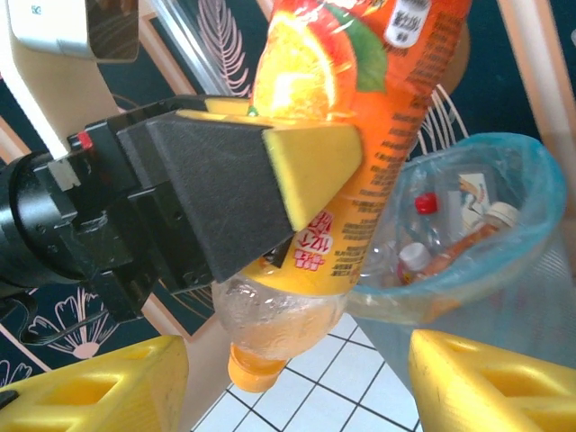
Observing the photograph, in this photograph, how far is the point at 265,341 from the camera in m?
0.162

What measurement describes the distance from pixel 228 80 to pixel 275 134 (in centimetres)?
78.7

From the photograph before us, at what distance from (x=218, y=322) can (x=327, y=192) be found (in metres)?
0.776

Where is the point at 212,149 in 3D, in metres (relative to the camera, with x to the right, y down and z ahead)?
(-0.022, -0.021, 0.107)

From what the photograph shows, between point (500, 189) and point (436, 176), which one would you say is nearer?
point (500, 189)

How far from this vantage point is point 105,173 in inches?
4.75

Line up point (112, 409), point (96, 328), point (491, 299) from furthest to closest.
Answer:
point (96, 328)
point (491, 299)
point (112, 409)

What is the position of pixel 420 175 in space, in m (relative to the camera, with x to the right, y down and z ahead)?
(0.180, -0.059, 0.480)

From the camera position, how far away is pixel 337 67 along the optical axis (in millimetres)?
112

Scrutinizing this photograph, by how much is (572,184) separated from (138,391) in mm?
591

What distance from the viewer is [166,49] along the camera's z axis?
78.5 centimetres

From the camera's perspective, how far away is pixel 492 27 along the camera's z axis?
1.398 ft

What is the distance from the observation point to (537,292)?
29.8 cm

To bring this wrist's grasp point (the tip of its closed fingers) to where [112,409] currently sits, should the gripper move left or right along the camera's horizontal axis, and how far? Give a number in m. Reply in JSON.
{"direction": "left", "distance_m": 0.031}

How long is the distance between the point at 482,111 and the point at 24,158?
0.533 m

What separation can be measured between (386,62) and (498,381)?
92 millimetres

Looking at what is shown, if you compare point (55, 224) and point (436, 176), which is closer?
point (55, 224)

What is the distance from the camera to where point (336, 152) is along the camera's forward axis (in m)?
0.118

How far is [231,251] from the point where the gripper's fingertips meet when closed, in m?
0.042

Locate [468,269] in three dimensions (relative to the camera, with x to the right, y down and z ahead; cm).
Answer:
(13.4, 3.7, 26.2)

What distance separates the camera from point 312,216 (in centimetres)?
11.7

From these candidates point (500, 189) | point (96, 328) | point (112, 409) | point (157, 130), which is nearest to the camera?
point (112, 409)

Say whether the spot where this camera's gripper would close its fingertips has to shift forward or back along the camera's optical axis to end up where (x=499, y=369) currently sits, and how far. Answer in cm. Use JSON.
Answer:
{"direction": "back", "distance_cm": 2.4}

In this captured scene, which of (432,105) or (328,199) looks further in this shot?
(432,105)

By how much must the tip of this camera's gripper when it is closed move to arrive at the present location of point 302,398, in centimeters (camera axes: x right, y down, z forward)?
(2.5, 28.0, 53.1)

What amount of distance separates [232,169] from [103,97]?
81mm

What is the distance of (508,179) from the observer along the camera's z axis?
37.7 cm
